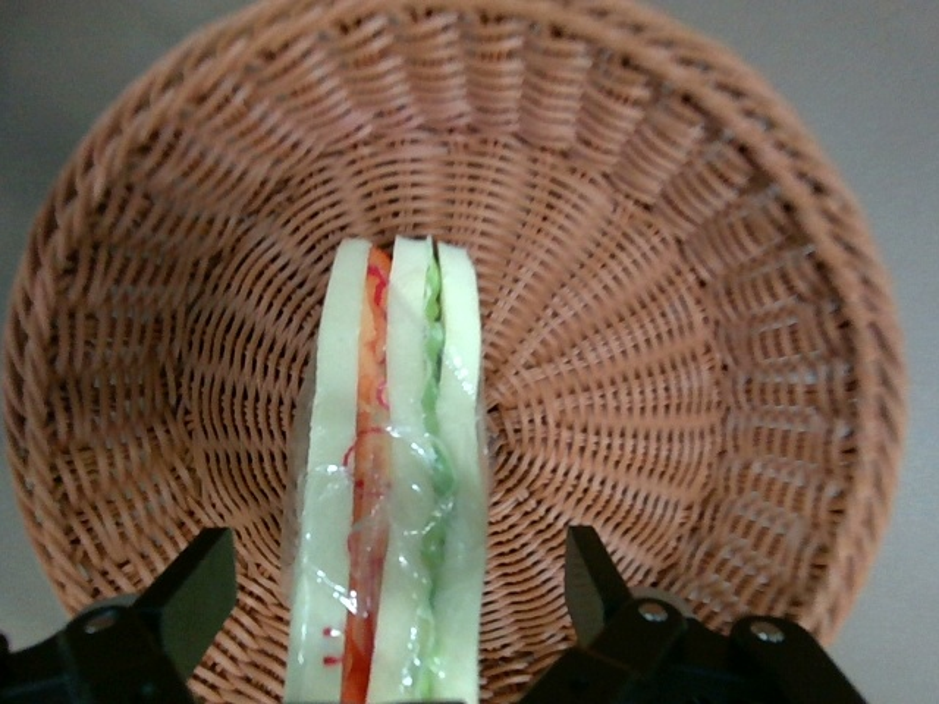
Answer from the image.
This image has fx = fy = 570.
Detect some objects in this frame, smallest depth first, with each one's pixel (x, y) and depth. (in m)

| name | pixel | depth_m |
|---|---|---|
| wrapped sandwich | [389, 508] | 0.145 |
| brown wicker basket | [693, 360] | 0.218 |

